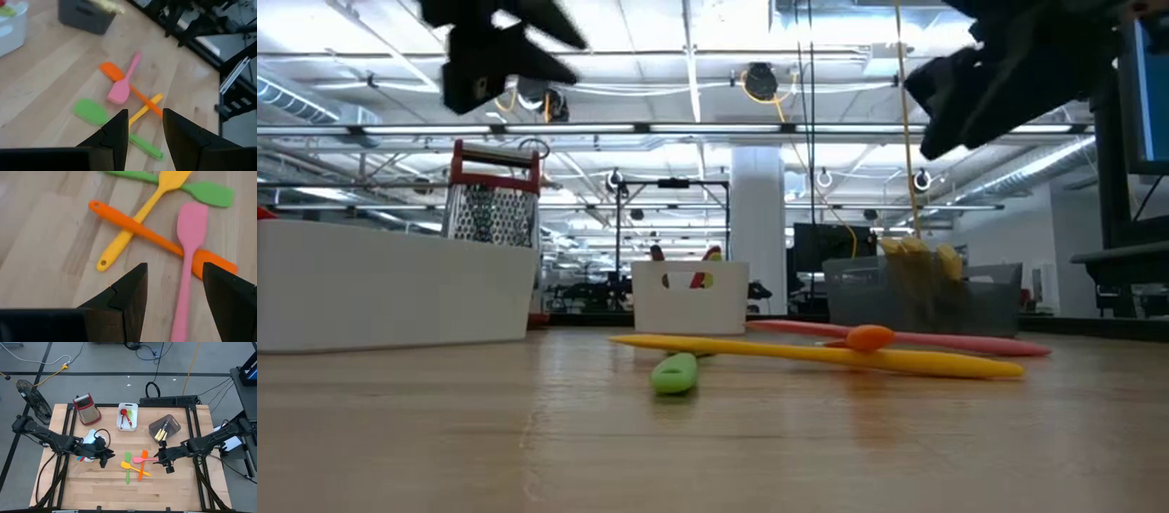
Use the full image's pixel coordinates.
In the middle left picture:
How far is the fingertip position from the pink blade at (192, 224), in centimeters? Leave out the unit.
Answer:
15.0
